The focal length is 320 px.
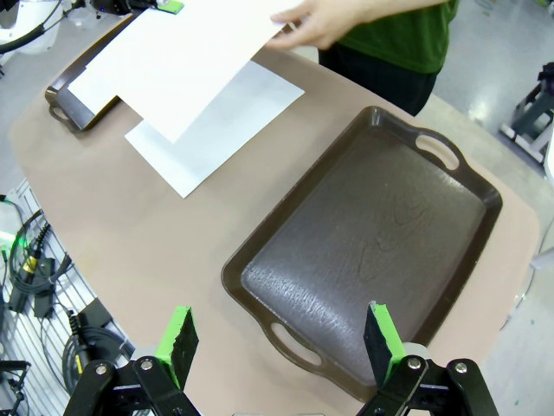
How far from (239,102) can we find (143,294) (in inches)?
15.37

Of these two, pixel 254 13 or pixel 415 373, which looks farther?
pixel 254 13

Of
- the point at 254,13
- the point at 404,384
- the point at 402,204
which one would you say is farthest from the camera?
the point at 402,204

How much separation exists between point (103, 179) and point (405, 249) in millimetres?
587

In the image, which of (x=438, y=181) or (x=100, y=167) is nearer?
(x=438, y=181)

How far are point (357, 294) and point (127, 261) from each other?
39.0cm

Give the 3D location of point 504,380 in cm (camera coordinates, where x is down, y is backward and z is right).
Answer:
(74.6, -102.0, 106.3)

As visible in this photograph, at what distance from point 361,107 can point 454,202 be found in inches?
8.83

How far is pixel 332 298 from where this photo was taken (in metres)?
0.413

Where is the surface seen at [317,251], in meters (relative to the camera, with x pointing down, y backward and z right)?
(0.048, -0.445, 0.064)

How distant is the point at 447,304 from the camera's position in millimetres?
372

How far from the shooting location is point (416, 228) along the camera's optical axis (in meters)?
0.416

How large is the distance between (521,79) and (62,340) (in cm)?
264.4

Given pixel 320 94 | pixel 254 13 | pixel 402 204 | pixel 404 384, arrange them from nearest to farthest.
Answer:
pixel 404 384 < pixel 254 13 < pixel 402 204 < pixel 320 94

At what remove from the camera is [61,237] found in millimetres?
561

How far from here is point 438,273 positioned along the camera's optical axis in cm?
38.8

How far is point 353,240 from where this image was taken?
0.435m

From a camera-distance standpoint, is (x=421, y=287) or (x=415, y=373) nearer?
(x=415, y=373)

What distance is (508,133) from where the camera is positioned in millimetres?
1368

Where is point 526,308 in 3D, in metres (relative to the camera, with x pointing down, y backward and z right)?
(0.427, -1.102, 1.207)

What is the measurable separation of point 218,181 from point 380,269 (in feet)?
0.971

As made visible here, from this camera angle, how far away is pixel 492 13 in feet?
5.741

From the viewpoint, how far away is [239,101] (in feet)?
1.897
